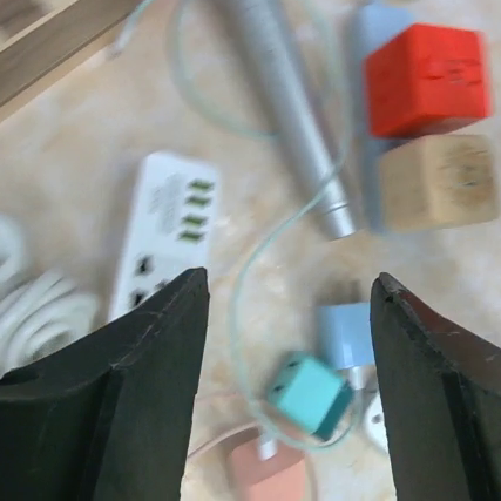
1. Sweeping the beige cube socket @ [437, 171] farther from the white power strip @ [175, 198]: fingers go on which side of the beige cube socket @ [437, 171], left or right, in the camera view?
left
2. Which direction in the camera image, left or right, would you advise sending the gripper so it ends up farther from the white power strip @ [175, 198]?
right
